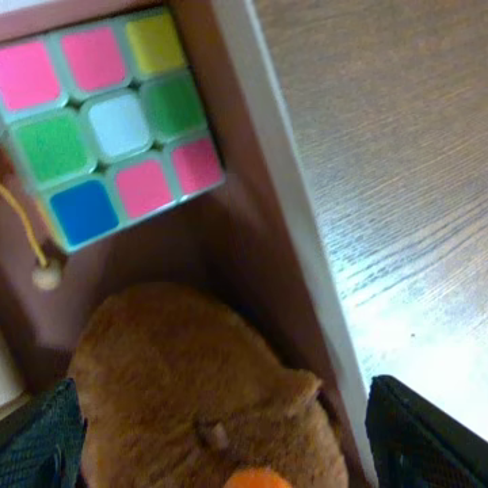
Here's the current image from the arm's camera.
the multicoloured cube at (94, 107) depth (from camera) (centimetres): 12.3
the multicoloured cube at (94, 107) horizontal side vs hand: left
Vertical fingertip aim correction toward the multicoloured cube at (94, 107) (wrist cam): up
